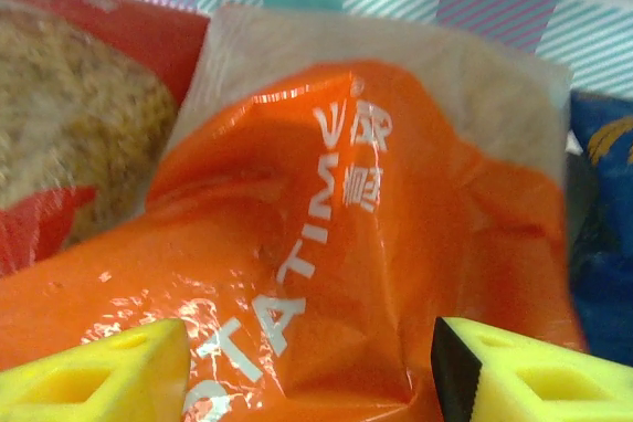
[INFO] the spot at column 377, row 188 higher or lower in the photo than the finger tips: higher
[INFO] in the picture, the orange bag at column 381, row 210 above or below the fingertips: above
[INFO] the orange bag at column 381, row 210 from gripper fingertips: 3.5 centimetres
